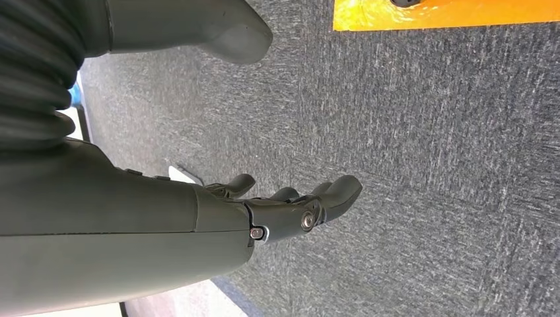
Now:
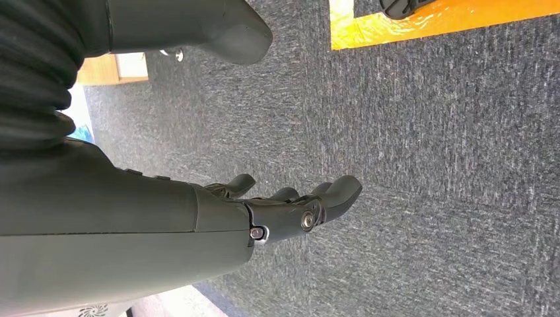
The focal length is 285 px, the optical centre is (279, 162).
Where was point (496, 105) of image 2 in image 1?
[485, 106]
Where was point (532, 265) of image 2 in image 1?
[493, 258]
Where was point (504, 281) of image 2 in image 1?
[467, 270]
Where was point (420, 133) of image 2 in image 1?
[409, 125]
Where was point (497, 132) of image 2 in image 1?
[482, 132]
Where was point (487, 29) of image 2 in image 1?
[488, 28]
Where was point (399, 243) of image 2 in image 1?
[376, 227]
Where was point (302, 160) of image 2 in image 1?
[292, 139]
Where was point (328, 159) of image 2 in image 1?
[318, 140]
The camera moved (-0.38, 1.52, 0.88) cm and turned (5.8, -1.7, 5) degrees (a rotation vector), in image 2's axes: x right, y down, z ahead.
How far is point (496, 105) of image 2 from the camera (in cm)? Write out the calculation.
Same point in image 1: (485, 106)
Lens distortion: small
Corrected for the turn = (485, 106) rotated by (-5.8, 1.7, -5) degrees = (490, 116)
Parallax in y = 116 − 105 = 11 px
Pixels from centre = 116 − 162 = -46 px
Depth = (focal length × move down − pixels from centre × move ahead) ÷ parallax = (285 × 1.52 − (-46) × 0.88) ÷ 11 = (433.2 − (-40.48)) ÷ 11 = 473.68 ÷ 11 = 43.1 cm
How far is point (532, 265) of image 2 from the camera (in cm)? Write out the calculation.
Same point in image 1: (493, 258)
Lens distortion: small
Corrected for the turn = (493, 258) rotated by (-5.8, 1.7, -5) degrees = (524, 273)
Parallax in x = 524 − 532 = -8 px, too small to triangulate
Depth ≈ 44.7 cm
